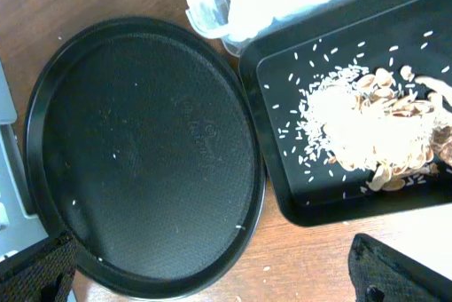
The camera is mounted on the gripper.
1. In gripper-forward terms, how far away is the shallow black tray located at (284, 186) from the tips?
About 0.192 m along the axis.
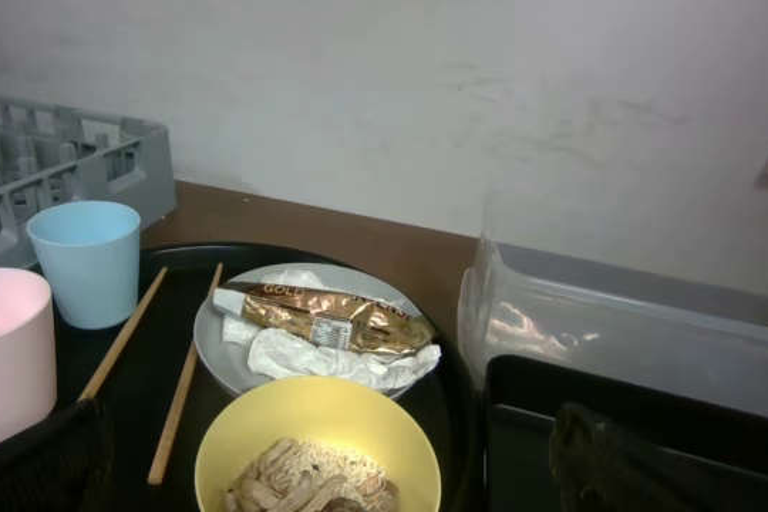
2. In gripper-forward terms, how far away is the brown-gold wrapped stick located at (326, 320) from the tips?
About 0.231 m along the axis.
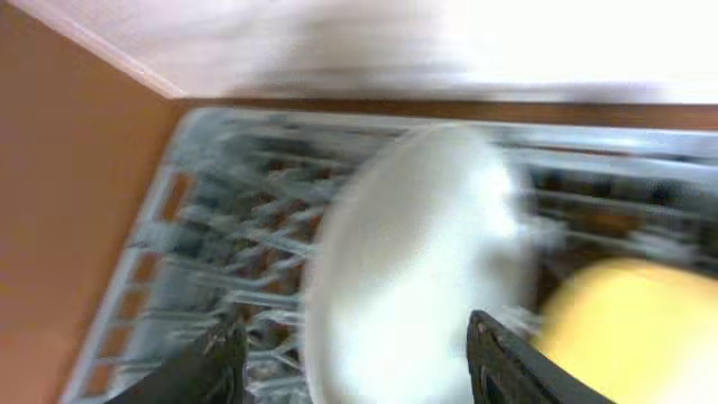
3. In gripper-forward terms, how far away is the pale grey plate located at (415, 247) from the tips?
About 0.116 m along the axis.
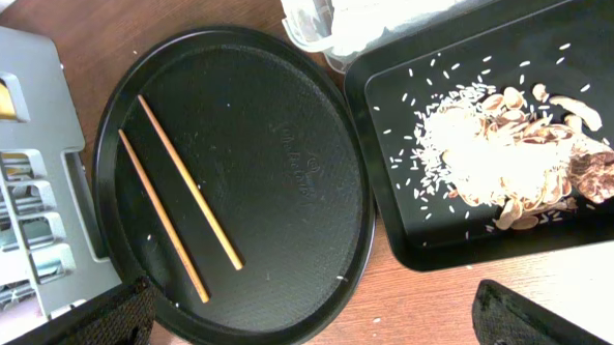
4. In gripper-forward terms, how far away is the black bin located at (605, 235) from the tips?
About 0.131 m along the axis.
